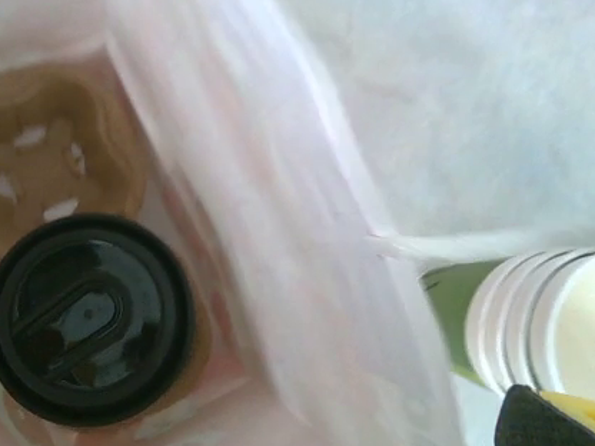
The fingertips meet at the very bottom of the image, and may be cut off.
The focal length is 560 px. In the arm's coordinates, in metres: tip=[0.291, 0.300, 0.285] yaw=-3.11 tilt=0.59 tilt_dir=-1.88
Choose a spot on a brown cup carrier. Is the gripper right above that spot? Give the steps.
Brown cup carrier: at (37, 155)
Where the gripper would land: (147, 331)
Error right in the picture: about -0.056 m
Error up in the picture: about 0.097 m
Picture right, in the arm's axes = (cos(yaw), sin(yaw)) = (cos(-3.11), sin(-3.11)) = (-1.000, -0.032)
Picture up, in the arm's axes = (-sin(yaw), cos(yaw)) = (0.032, -1.000)
Move = error right * picture right + error up * picture up = -0.056 * (-1.000, -0.032) + 0.097 * (0.032, -1.000) = (0.059, -0.095) m
New position = tip + move = (0.291, 0.300) + (0.059, -0.095) = (0.350, 0.205) m
Length of the move = sqrt(0.059^2 + (-0.095)^2) = 0.112 m
Lined up (within 0.02 m)? 0.112 >= 0.02, so no
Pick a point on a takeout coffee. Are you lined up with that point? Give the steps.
Takeout coffee: at (89, 320)
Where the gripper would land: (147, 331)
Error right in the picture: about -0.024 m
Error up in the picture: about 0.006 m
Picture right, in the arm's axes = (cos(yaw), sin(yaw)) = (cos(-3.11), sin(-3.11)) = (-1.000, -0.032)
Picture up, in the arm's axes = (-sin(yaw), cos(yaw)) = (0.032, -1.000)
Move = error right * picture right + error up * picture up = -0.024 * (-1.000, -0.032) + 0.006 * (0.032, -1.000) = (0.024, -0.005) m
New position = tip + move = (0.291, 0.300) + (0.024, -0.005) = (0.315, 0.295) m
Length of the move = sqrt(0.024^2 + (-0.005)^2) = 0.025 m
Lined up (within 0.02 m)? 0.025 >= 0.02, so no
